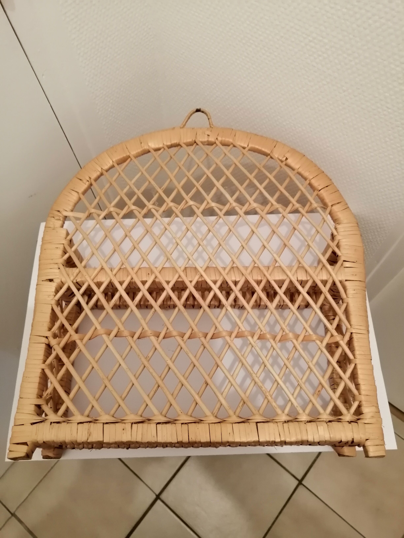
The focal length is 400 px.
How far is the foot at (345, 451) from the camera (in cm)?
60.0
